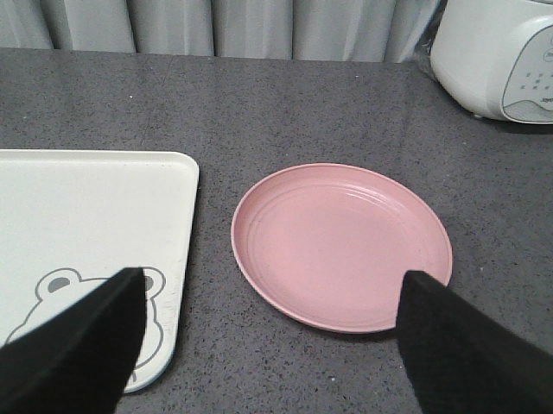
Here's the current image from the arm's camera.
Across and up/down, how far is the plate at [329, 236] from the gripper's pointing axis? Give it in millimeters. 54 millimeters right and 118 millimeters down
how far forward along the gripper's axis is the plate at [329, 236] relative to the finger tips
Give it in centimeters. Roughly 27.1 centimeters
